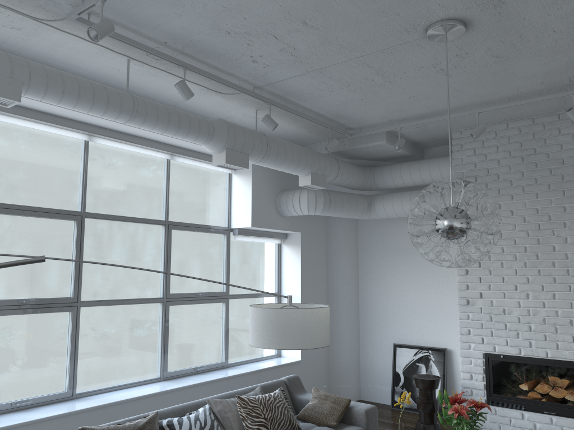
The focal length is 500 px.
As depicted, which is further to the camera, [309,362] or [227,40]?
[309,362]

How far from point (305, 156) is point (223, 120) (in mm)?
1152

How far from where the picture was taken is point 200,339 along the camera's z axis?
25146 millimetres

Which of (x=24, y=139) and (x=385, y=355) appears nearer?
(x=385, y=355)

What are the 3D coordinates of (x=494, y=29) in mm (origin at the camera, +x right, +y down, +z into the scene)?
(1352, -1209, 3244)

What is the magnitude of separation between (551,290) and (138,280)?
20283mm

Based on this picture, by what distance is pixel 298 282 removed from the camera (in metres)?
6.23

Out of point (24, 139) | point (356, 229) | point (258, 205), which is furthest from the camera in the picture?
point (24, 139)

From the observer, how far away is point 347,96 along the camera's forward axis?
14.7 feet

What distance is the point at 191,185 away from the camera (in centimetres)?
2634

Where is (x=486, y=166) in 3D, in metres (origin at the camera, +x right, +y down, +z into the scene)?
(2.10, -0.52, 5.23)

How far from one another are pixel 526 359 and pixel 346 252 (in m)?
2.56

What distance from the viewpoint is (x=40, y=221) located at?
1962cm

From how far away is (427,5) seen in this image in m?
2.96

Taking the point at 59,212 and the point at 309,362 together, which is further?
the point at 309,362

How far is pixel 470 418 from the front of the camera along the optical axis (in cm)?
284

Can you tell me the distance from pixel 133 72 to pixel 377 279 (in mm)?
4062

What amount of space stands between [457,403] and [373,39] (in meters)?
2.38

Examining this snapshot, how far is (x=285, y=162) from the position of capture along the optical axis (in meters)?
4.96

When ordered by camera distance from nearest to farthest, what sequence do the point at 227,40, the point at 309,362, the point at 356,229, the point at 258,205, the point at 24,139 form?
the point at 227,40 < the point at 258,205 < the point at 309,362 < the point at 356,229 < the point at 24,139

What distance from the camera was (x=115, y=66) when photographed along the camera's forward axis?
12.6 ft

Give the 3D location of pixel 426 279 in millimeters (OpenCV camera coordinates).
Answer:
(1726, 792, 6135)

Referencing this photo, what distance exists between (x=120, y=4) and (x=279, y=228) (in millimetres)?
3432
